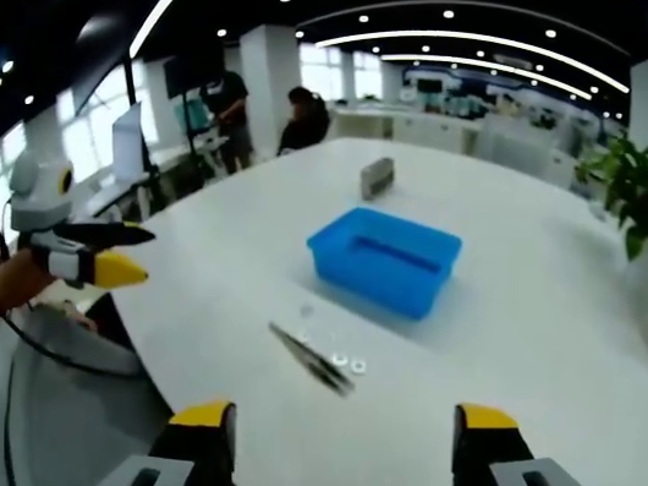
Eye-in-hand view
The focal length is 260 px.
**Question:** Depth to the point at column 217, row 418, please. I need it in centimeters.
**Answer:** 7 cm or so.

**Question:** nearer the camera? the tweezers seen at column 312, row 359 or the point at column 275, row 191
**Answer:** Closer: the tweezers seen at column 312, row 359

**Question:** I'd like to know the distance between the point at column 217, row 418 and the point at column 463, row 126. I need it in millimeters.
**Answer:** It's about 2715 mm.

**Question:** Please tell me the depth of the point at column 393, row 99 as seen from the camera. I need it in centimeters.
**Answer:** 477 cm.

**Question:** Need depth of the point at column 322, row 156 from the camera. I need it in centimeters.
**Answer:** It's roughly 95 cm from the lens.

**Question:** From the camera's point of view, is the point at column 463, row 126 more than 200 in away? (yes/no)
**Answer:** no

